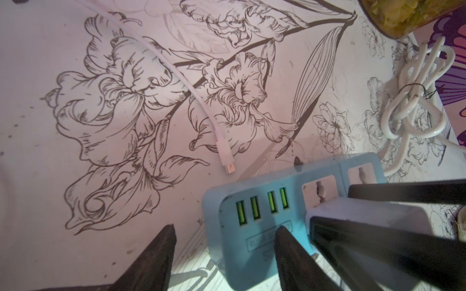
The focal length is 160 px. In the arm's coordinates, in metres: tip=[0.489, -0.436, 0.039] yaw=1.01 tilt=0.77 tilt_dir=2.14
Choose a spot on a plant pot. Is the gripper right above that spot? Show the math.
Plant pot: pixel (403, 15)
Where the gripper would land: (226, 234)
Gap right in the picture ≈ 0.268 m
Gap up in the picture ≈ 0.241 m
Picture right, in the arm's axes = (cos(yaw), sin(yaw)) = (cos(1.01), sin(1.01)) = (0.532, 0.847)
Picture up, in the arm's axes = (-sin(yaw), cos(yaw)) = (-0.847, 0.532)
Move = gap right × picture right + gap up × picture up = 0.268 × (0.532, 0.847) + 0.241 × (-0.847, 0.532) = (-0.062, 0.355) m
Goal = tip + move = (0.489, -0.436) + (-0.062, 0.355) = (0.427, -0.081) m
Length of the move = √((-0.062)² + 0.355²) = 0.360 m
Lined up (within 0.02 m)? 0.360 ≥ 0.02, so no
